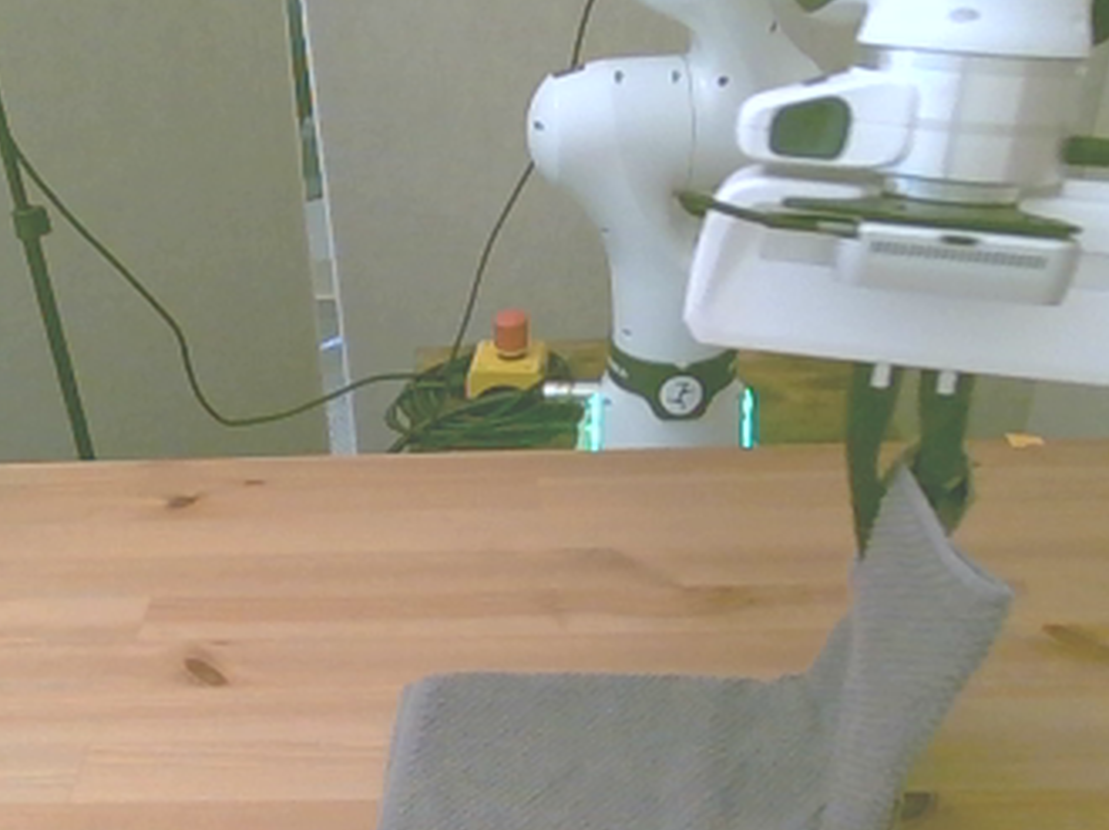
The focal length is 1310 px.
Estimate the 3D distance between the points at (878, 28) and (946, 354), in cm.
13.3
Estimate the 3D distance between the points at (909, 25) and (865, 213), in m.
0.07
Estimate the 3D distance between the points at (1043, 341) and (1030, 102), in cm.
9.9
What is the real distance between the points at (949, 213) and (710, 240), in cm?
9.3
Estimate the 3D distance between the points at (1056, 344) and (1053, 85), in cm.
10.4
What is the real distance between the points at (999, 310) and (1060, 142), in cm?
6.8
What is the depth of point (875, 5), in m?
0.51
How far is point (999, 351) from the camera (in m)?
0.54
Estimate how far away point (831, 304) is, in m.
0.55
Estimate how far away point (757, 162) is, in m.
0.52
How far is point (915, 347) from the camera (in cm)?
55.0
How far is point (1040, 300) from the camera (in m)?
0.53
